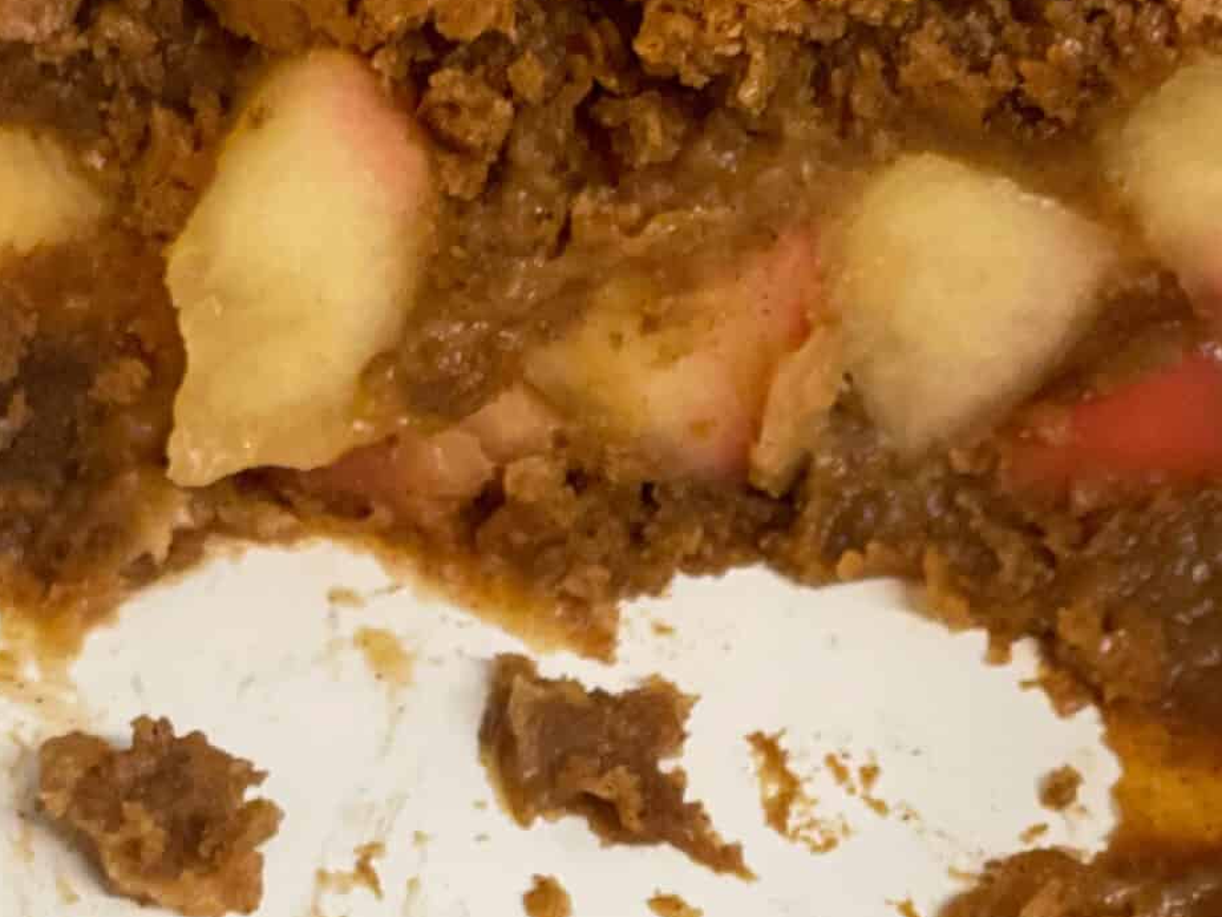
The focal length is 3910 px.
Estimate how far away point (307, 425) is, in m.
0.30
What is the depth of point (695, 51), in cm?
28.1
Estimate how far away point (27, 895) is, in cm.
30.2
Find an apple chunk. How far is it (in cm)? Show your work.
Pixel: (298, 270)
Edges: (230, 479), (355, 56)
Size in pixels = √((355 − 230)² + (479 − 56)²) = 441 px
True size ≈ 3.3 cm
Distance = focal length × true size / size in pixels = 3910 × 3.3 / 441 = 29.3 cm
